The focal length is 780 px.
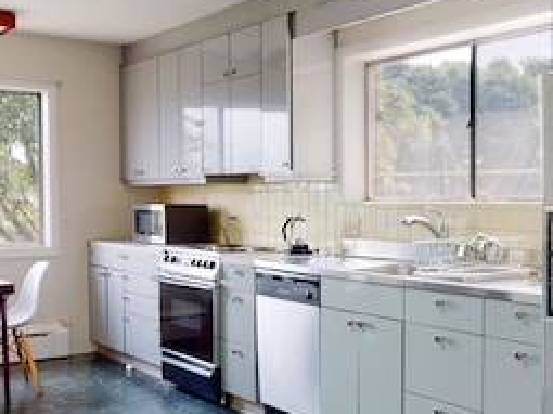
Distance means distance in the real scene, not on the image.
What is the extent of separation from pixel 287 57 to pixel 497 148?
142 centimetres

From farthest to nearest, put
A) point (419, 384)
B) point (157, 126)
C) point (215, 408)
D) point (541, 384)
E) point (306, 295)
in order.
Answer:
point (157, 126)
point (215, 408)
point (306, 295)
point (419, 384)
point (541, 384)

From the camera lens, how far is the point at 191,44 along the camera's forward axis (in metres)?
5.59

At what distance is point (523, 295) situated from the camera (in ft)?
8.67

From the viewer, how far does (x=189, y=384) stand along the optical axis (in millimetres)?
4889

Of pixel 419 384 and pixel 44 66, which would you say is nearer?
pixel 419 384

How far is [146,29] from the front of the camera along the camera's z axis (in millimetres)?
5926

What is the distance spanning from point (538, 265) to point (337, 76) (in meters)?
1.82

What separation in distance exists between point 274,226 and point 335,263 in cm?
129

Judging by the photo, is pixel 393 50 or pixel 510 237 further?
pixel 393 50

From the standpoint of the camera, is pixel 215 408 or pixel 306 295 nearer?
pixel 306 295

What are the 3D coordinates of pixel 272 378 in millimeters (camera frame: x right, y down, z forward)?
(-14, 901, 4144)

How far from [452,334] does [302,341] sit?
42.6 inches

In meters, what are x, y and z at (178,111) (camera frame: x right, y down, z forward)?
(-0.68, -0.68, 5.77)

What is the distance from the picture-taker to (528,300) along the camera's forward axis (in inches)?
103

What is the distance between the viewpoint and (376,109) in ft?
15.0

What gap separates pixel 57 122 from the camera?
6.36 m

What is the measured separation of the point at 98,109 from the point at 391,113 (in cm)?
297

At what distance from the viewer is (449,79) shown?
4003mm

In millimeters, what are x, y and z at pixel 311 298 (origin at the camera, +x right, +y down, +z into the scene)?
(176, 445, 3833)

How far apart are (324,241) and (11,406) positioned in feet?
6.73

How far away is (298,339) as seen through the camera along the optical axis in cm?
393

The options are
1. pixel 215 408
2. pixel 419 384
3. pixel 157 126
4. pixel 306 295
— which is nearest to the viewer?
pixel 419 384
